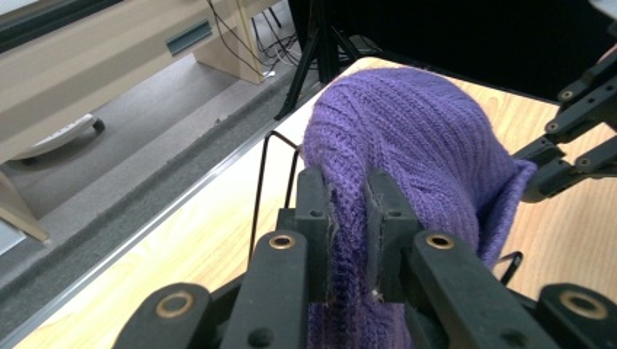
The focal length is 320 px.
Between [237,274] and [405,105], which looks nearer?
[405,105]

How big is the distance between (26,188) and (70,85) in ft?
2.094

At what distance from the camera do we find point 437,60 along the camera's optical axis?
1.390m

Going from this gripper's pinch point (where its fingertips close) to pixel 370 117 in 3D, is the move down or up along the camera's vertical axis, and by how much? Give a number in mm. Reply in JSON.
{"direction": "up", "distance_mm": 31}

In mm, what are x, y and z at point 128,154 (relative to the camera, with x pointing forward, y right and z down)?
(1399, -802, -89)

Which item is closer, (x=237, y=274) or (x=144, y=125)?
(x=237, y=274)

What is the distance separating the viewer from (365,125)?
0.403ft

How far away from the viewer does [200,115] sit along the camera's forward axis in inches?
59.56

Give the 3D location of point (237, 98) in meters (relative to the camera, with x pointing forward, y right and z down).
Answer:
(1.566, -0.352, -0.380)

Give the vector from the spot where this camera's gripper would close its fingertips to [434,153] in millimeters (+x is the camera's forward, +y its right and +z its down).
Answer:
(24, 45, -17)

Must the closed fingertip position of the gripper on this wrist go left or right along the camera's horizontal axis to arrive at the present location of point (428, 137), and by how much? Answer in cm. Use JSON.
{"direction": "right", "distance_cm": 4.2}

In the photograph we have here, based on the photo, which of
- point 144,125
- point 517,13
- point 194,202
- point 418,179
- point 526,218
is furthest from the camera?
point 144,125

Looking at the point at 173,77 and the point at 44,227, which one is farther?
the point at 173,77

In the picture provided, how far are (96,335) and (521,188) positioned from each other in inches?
15.77

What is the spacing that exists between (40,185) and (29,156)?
0.469ft

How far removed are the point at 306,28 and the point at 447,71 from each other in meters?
0.690

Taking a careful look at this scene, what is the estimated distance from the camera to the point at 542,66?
3.696ft

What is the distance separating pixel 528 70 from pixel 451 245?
4.622 ft

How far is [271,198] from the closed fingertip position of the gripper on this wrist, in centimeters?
29.3

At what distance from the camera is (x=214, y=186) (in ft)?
1.399

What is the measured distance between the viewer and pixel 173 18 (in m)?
1.185

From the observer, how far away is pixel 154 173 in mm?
1296

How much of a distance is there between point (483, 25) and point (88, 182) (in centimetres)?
169.1

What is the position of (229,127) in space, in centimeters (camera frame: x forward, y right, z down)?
(142.3, -35.9, -21.4)

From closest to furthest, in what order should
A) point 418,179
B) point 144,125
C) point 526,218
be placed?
point 418,179
point 526,218
point 144,125

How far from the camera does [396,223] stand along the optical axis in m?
0.077

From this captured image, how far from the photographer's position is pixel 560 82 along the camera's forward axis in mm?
1116
